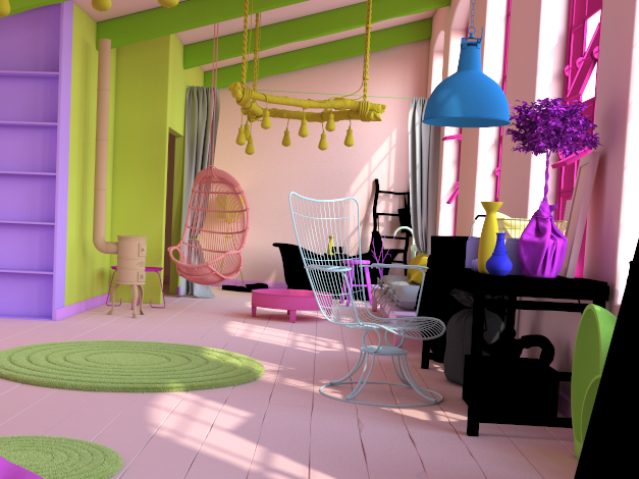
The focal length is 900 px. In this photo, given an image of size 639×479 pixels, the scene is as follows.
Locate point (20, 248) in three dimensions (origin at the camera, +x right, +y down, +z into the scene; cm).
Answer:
(-292, 8, 865)

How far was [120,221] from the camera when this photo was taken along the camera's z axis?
34.8 feet

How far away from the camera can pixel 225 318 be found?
9.47 meters

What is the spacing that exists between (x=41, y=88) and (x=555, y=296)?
5.83 m

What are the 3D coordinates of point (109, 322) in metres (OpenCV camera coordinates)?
(-2.02, 0.80, 8.56)

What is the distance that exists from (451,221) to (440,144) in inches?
40.6

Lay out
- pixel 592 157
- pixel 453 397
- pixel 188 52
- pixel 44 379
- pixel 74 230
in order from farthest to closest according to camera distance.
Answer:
pixel 188 52, pixel 74 230, pixel 453 397, pixel 44 379, pixel 592 157

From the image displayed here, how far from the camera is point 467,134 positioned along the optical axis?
9.69m

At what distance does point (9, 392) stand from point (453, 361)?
114 inches

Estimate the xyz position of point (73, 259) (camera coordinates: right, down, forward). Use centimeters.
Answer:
(-249, 20, 903)

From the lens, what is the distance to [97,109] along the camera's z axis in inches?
361

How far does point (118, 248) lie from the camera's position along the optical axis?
9.15 metres

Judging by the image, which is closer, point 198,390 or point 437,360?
point 198,390

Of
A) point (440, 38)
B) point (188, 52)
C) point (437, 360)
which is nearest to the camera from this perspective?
point (437, 360)

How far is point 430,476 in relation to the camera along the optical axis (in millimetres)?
3820

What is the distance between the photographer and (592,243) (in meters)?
5.06

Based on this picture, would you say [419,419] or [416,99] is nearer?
[419,419]

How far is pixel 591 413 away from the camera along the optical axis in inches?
148

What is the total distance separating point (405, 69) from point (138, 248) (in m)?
6.22

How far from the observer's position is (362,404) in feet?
17.3

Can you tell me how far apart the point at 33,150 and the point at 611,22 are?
567 centimetres

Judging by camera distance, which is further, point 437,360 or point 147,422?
point 437,360

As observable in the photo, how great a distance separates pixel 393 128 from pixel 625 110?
30.3 feet
